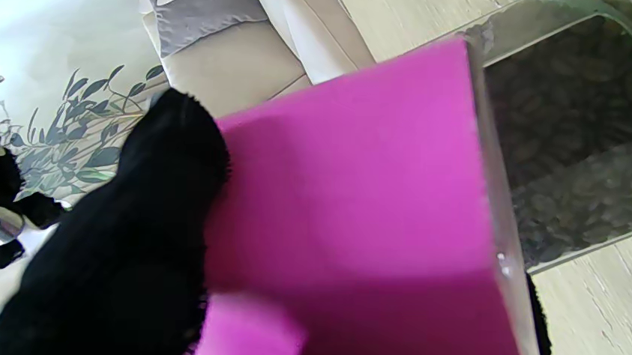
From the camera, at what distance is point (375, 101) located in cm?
9.0

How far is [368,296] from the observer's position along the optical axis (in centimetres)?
7.5

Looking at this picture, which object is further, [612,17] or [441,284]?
[612,17]

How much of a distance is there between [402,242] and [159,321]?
0.141 feet

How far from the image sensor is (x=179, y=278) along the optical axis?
0.214ft

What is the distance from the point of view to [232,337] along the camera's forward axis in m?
0.092

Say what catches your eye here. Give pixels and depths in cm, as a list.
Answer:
- pink label (361, 219): 7.9 cm

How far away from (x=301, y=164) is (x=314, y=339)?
3.8 cm

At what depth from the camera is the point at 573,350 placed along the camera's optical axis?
34.5 cm

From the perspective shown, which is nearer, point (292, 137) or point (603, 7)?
point (292, 137)

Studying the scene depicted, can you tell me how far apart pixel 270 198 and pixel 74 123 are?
73.8cm

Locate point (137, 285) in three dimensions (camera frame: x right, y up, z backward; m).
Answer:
(-0.027, -0.016, -0.060)

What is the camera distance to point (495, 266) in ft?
0.219

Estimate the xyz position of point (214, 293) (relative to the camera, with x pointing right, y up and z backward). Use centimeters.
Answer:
(-2.2, -2.5, -8.7)

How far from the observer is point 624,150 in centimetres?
14.2

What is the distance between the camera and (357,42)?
667 mm

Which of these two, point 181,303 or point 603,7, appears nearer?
point 181,303

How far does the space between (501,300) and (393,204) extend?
0.082 ft
